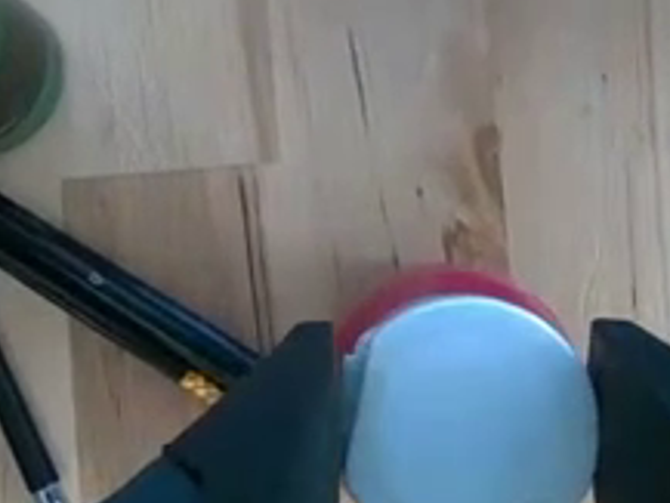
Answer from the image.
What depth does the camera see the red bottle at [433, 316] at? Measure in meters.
approx. 0.102 m
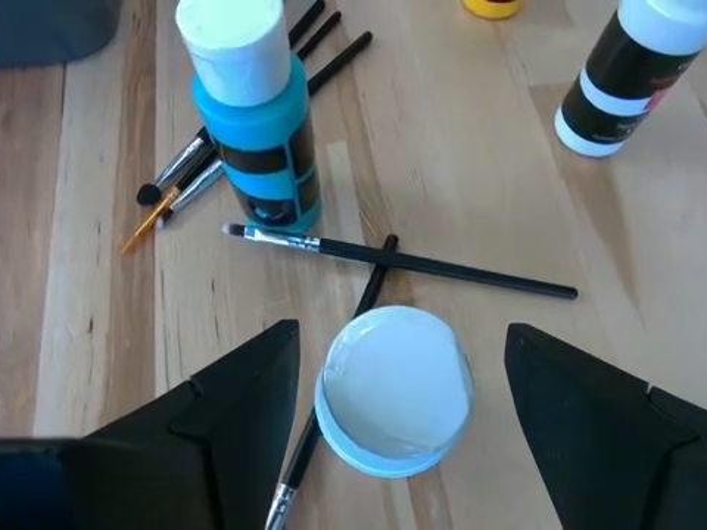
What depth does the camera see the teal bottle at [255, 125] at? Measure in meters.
approx. 0.136 m
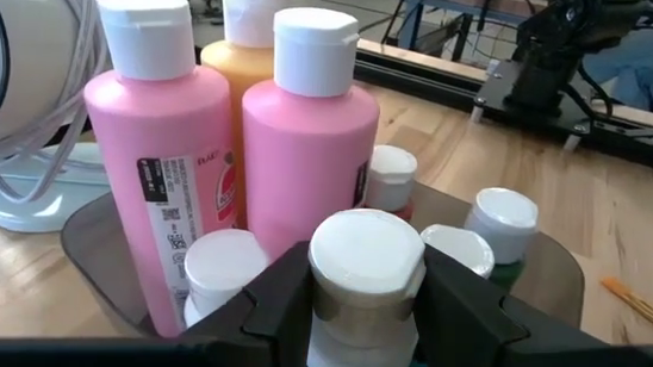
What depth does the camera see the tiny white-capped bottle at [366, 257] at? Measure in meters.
approx. 0.086 m
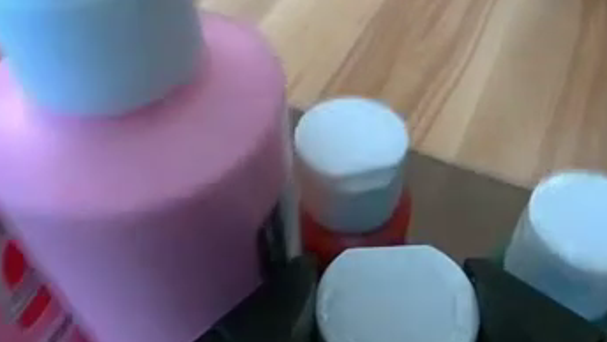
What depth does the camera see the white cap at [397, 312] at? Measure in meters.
approx. 0.089 m
